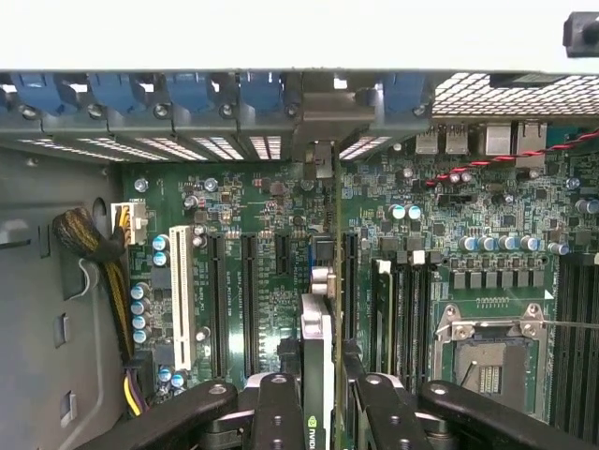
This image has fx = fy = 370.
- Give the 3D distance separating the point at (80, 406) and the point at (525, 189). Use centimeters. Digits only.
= 28.3
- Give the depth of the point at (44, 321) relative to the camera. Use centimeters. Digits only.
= 15.7
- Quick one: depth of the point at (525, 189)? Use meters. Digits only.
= 0.233
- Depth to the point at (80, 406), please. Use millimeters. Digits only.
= 183
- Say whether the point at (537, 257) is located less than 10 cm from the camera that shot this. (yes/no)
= No
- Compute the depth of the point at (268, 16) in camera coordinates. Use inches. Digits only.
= 2.9
